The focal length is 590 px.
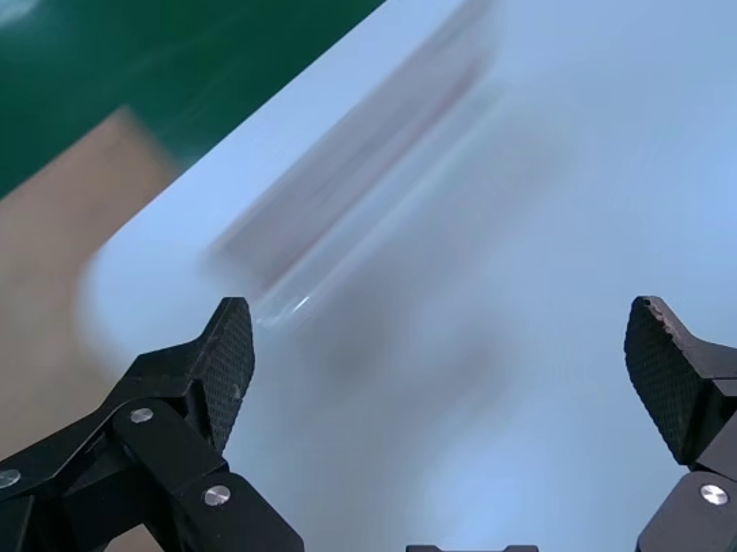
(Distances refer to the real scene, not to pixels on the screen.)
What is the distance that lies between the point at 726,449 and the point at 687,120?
0.29 meters

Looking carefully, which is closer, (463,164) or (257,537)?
(257,537)

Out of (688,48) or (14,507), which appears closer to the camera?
(14,507)

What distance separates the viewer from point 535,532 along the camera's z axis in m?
0.28

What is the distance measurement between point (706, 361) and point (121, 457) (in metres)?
0.12

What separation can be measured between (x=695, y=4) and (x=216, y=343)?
35.6 centimetres

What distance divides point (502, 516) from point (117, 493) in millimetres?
225

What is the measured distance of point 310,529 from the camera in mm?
284

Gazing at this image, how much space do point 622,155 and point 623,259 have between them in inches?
2.41

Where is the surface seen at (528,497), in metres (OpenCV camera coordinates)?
(0.078, 0.107, 0.281)

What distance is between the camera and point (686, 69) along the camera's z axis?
33.4 cm

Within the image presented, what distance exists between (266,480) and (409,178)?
17.3 cm

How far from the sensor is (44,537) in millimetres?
92

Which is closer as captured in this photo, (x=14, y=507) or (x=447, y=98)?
(x=14, y=507)

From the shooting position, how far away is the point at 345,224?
319 millimetres

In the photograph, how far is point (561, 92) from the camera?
33.3 centimetres

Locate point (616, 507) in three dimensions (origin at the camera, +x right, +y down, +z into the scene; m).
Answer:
(0.121, 0.113, 0.280)

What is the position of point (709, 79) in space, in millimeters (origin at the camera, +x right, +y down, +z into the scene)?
(198, -114, 333)

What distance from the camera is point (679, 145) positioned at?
0.33 meters

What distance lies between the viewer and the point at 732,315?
0.30 meters

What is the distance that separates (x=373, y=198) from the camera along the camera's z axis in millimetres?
321
